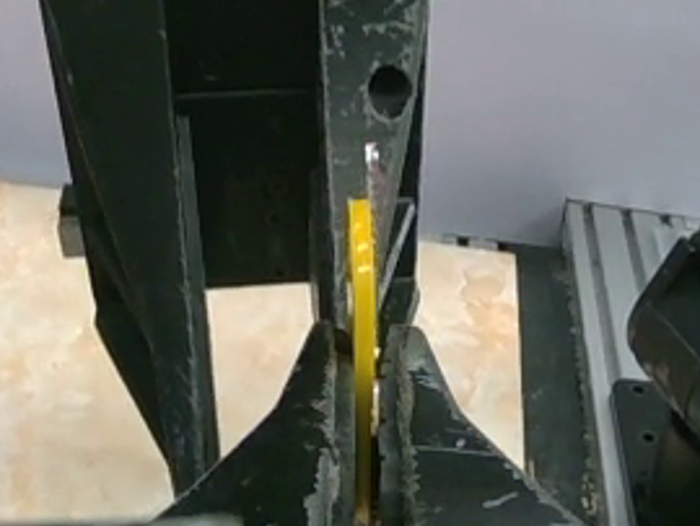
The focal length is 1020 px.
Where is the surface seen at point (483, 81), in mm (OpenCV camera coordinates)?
(97, -132, 729)

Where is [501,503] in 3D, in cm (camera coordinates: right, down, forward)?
(1.3, 2.0, 8.5)

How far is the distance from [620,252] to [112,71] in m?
0.60

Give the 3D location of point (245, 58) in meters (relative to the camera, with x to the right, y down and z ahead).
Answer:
(-0.019, -0.038, 0.186)

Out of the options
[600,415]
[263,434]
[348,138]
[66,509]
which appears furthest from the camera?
[600,415]

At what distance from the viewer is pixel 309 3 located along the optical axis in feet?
0.59

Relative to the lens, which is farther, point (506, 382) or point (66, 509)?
point (506, 382)

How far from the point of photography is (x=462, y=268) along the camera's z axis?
0.69 meters

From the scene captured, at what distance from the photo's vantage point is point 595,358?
0.62 m

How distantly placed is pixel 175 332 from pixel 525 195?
0.63m

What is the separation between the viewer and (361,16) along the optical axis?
0.17 meters

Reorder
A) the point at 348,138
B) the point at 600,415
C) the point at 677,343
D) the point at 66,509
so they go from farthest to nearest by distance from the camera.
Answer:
the point at 600,415 > the point at 66,509 > the point at 677,343 > the point at 348,138

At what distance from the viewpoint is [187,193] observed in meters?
0.17

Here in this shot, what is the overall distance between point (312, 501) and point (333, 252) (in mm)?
86

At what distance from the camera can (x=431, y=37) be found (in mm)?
716

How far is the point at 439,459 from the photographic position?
9.5 cm

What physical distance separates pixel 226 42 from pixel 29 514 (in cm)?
36.3

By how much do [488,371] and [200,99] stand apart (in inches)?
17.20

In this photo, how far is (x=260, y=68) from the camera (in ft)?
0.62

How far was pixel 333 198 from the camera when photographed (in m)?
0.17

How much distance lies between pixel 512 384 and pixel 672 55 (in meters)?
0.28

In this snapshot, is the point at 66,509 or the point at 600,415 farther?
the point at 600,415
